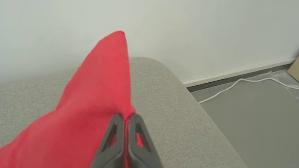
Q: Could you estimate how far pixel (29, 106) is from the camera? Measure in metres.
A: About 0.336 metres.
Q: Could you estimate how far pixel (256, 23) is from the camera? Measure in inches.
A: The depth is 30.1 inches.
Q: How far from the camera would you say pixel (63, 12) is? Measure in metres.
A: Close to 0.481 metres.
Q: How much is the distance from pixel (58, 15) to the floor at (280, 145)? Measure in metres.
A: Estimated: 0.756 metres.
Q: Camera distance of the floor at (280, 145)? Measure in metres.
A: Depth: 0.696 metres.
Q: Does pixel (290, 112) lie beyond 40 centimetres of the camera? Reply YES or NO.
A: YES
